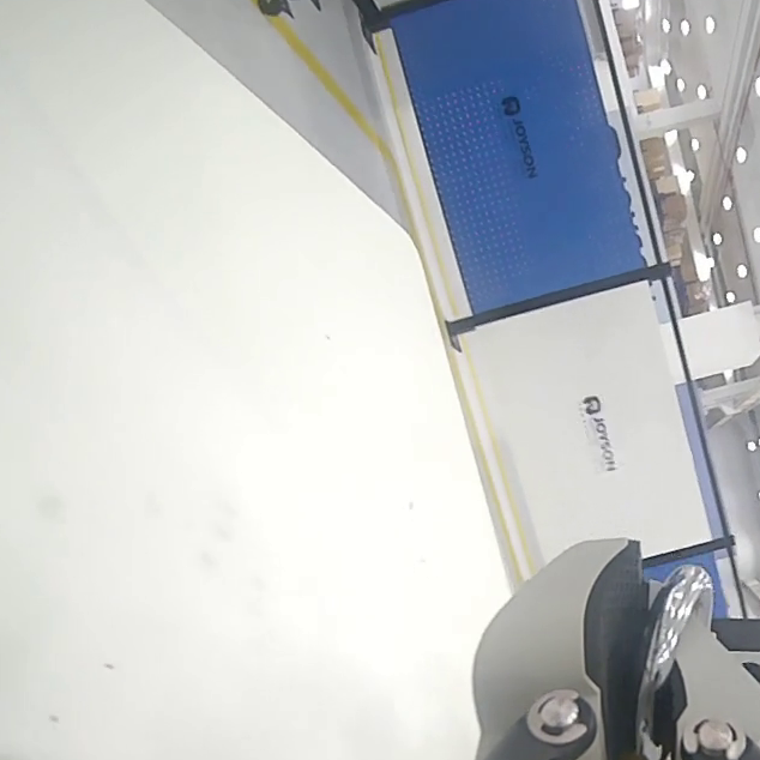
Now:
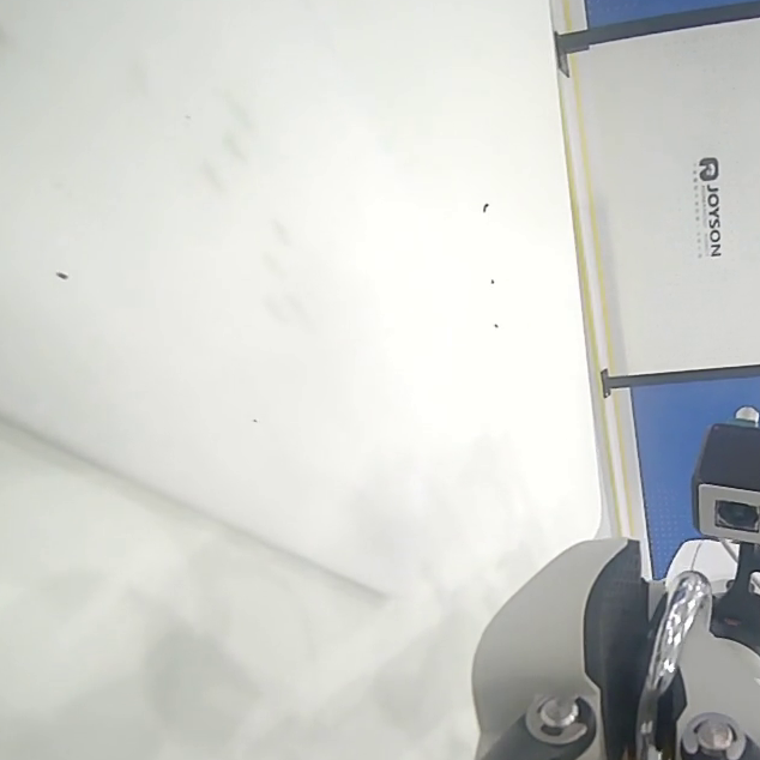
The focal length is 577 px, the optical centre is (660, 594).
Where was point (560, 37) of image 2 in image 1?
[450, 324]
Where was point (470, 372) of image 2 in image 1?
[408, 635]
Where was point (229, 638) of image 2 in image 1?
out of view
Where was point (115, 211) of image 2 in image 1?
[130, 598]
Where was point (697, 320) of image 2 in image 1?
[607, 523]
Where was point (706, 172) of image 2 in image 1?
[590, 407]
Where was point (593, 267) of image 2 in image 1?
[507, 495]
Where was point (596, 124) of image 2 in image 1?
[491, 383]
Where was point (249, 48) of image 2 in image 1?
[219, 450]
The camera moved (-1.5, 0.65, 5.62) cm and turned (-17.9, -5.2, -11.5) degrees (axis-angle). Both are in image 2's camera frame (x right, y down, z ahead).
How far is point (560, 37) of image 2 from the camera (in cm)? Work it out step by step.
Same point in image 1: (450, 324)
Lens distortion: too large to triangulate
Depth by eye ≈ 235.1 cm
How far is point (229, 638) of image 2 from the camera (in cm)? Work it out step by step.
Same point in image 1: out of view, so can't triangulate
Depth by eye ≈ 18.8 cm
